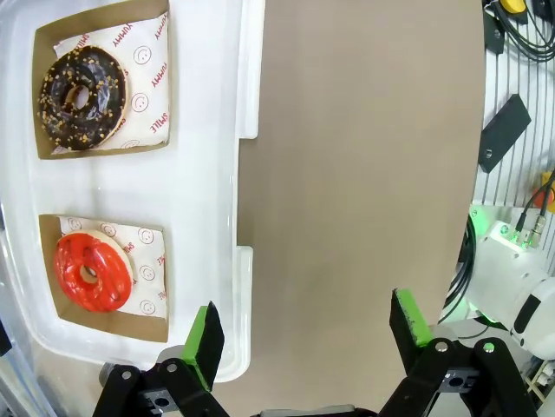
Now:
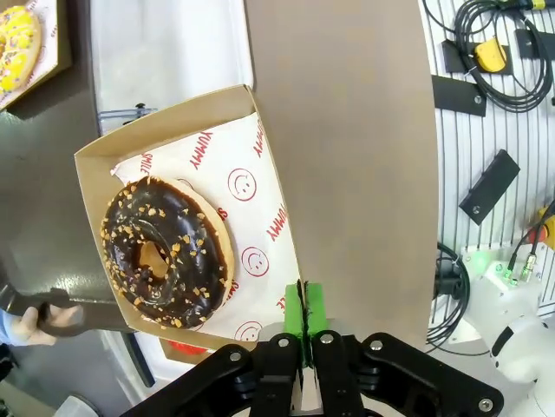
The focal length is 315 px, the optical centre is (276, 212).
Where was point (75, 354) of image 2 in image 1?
out of view
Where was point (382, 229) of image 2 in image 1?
[418, 125]
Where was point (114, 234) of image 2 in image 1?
moved
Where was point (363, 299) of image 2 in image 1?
[378, 232]
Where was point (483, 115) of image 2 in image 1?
[500, 51]
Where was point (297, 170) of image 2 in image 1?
[313, 15]
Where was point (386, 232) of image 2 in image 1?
[421, 130]
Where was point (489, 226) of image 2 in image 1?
[496, 179]
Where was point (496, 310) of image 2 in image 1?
[513, 273]
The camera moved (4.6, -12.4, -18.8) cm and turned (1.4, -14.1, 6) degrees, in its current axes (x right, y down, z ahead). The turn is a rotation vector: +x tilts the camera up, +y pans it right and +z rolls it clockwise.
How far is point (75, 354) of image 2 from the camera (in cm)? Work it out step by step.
Same point in image 1: out of view, so can't triangulate
Depth ≈ 204.2 cm
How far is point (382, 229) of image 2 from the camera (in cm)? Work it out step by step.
Same point in image 1: (418, 125)
Lens distortion: too large to triangulate
Depth ≈ 43.5 cm
